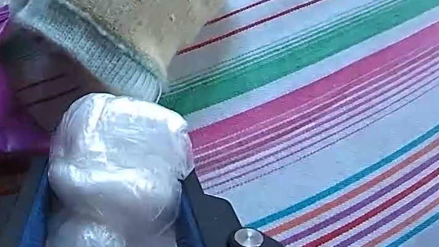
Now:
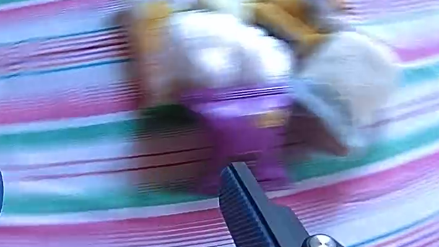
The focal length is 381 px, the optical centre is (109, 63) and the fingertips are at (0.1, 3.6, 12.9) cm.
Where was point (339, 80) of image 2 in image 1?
out of view
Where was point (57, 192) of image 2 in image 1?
out of view
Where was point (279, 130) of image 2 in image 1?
[11, 81]
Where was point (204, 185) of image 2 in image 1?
out of view
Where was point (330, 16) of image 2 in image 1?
out of view
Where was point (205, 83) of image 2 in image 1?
out of view
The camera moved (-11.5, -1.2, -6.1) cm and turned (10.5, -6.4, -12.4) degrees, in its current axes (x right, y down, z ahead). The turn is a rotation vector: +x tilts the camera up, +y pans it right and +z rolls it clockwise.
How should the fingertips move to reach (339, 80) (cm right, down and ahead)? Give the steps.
Same point in image 1: out of view, so can't triangulate
Estimated depth ≈ 18.0 cm
Right of the camera ≈ 12.5 cm
Down from the camera ≈ 0.9 cm
Offset = (right, down, depth) - fingertips = (12.5, 0.9, 18.0) - (0.1, 3.6, 12.9) = (12.4, -2.7, 5.1) cm
Between the fingers? no
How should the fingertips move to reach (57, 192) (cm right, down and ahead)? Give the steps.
Same point in image 1: out of view, so can't triangulate
Estimated depth ≈ 22.0 cm
Right of the camera ≈ -3.1 cm
Down from the camera ≈ 7.8 cm
Offset = (right, down, depth) - fingertips = (-3.1, 7.8, 22.0) - (0.1, 3.6, 12.9) = (-3.2, 4.2, 9.1) cm
Between the fingers? no
